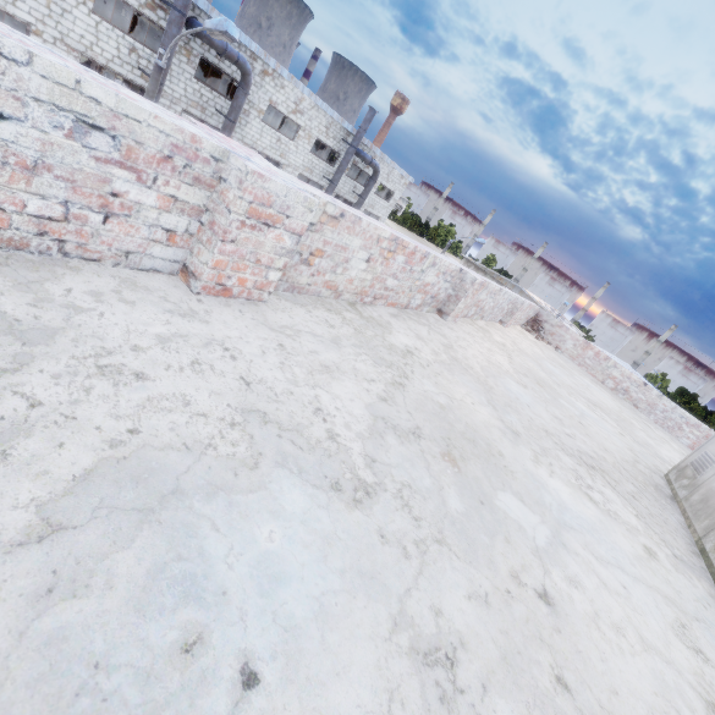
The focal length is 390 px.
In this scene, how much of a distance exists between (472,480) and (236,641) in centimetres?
175

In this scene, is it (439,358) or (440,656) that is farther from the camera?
(439,358)

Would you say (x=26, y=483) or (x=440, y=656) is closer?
(x=26, y=483)

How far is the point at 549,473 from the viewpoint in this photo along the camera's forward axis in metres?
3.26

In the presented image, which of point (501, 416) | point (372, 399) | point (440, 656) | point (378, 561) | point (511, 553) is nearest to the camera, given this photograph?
point (440, 656)

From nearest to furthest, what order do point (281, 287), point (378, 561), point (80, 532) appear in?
point (80, 532)
point (378, 561)
point (281, 287)

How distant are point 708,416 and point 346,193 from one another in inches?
2310

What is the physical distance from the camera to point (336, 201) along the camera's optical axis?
10.7 ft

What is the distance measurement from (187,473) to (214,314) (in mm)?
1206

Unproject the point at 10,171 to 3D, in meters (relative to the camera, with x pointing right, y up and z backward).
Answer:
(-1.37, 0.73, -1.59)

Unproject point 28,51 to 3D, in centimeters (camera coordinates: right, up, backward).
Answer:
(-115, 107, -141)

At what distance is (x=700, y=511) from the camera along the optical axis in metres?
4.35

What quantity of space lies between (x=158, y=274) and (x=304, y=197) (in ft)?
3.27

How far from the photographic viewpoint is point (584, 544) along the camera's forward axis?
2.56 metres

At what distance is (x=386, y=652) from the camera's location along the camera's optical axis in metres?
1.20

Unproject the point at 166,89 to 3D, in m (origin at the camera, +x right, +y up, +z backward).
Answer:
(-9.09, 12.76, -19.13)

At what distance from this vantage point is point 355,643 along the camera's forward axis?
116cm

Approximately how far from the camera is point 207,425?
1.56m

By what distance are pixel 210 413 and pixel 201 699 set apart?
3.17 feet

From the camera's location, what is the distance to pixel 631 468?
512 centimetres

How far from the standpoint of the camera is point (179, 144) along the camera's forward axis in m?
1.96

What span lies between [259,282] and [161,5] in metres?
21.7

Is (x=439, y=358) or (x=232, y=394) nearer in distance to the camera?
(x=232, y=394)
